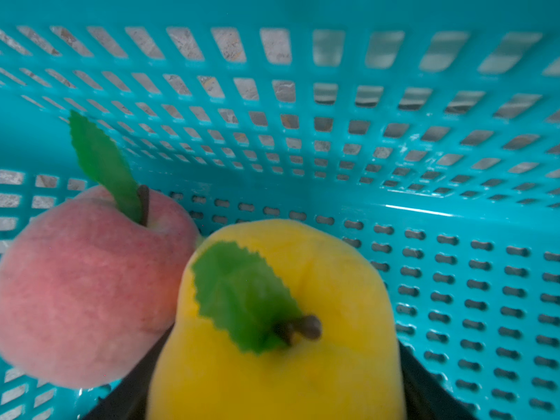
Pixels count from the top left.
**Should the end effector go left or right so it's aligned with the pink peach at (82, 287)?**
That's left.

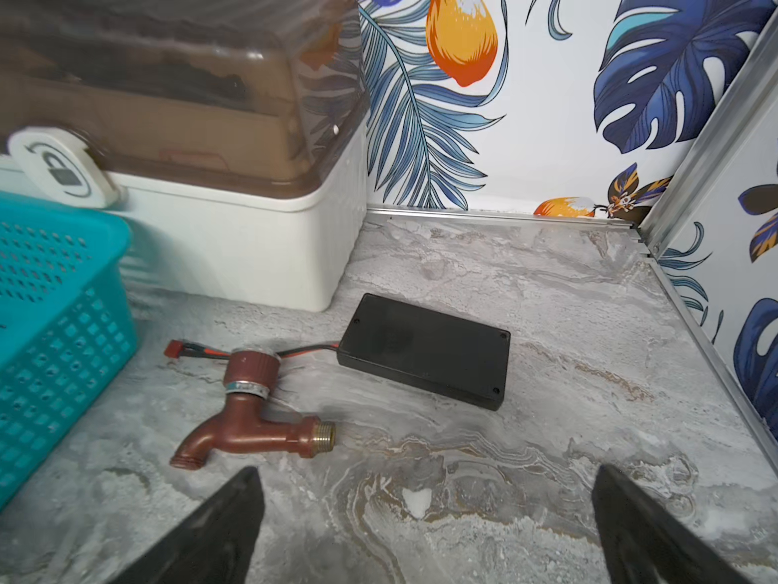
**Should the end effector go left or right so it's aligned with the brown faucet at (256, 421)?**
That's left.

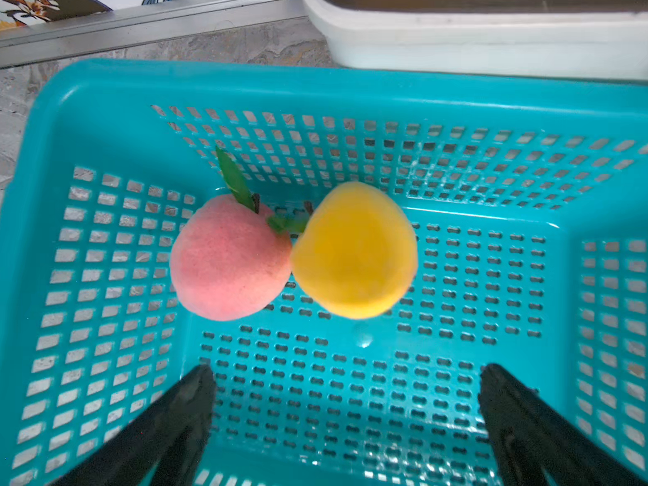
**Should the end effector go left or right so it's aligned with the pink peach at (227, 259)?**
That's left.

